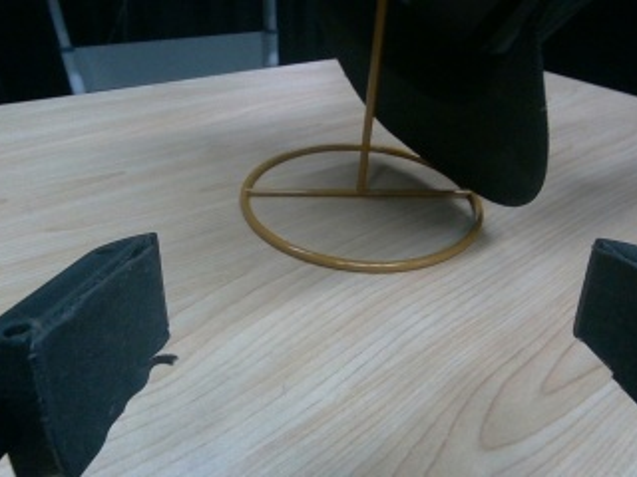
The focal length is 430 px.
<question>Compute the depth of point (480, 237) in camera coordinates.</question>
<answer>approx. 26.0 cm</answer>
<question>How far away from the viewer does point (200, 384) sit?</question>
<answer>approx. 17.2 cm</answer>
<question>How far away from the viewer does point (64, 66) sit?</question>
<answer>approx. 146.2 cm</answer>
<question>In three-dimensional space, how far apart are point (68, 58) and point (164, 94)?</question>
<answer>approx. 126.9 cm</answer>
<question>How far is point (164, 94) from where the picture was taken?</question>
<answer>approx. 46.0 cm</answer>
<question>How far away does point (68, 58) sit from the point where this was shot?</question>
<answer>approx. 144.6 cm</answer>
<question>Taking depth into account, what's the distance between point (200, 384) and point (462, 189)?</question>
<answer>approx. 21.2 cm</answer>
